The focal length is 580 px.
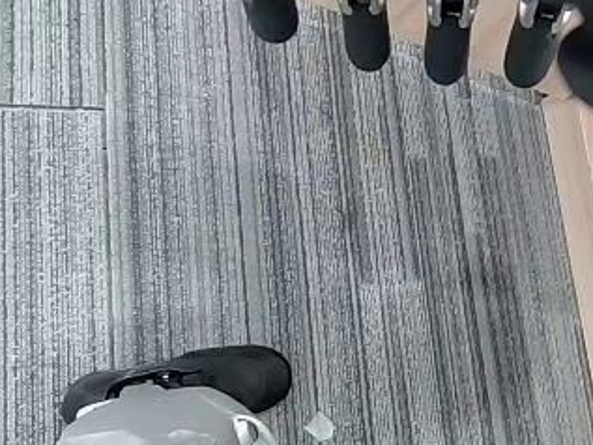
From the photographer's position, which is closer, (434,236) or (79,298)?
(79,298)

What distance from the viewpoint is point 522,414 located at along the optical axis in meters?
0.619

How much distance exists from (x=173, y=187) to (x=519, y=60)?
0.466 meters

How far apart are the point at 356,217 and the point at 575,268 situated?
282 millimetres

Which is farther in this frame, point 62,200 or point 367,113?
point 367,113

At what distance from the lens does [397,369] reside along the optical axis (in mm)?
599

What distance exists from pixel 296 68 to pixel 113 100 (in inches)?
7.25

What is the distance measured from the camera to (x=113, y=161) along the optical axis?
0.583 meters

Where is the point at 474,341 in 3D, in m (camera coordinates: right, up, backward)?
(0.197, -0.133, -0.624)

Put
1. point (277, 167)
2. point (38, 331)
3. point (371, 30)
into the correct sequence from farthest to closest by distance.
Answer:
point (277, 167) → point (38, 331) → point (371, 30)

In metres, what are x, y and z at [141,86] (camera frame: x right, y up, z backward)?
(-0.145, 0.131, -0.603)

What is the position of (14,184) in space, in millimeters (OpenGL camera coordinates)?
(-239, 33, -562)

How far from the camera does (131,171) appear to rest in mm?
585

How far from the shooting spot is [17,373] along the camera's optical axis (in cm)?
53.3

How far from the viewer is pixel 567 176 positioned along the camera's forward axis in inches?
26.22

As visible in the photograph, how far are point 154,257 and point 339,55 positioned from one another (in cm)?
29.5

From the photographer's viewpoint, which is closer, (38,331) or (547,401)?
(38,331)

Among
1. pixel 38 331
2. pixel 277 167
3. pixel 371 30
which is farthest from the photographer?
pixel 277 167

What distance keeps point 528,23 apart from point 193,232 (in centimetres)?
47.3

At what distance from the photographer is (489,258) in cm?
65.0

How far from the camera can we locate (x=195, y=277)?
57.6 centimetres

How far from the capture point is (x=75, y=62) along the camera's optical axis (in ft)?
1.951

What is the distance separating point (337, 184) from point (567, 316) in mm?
323
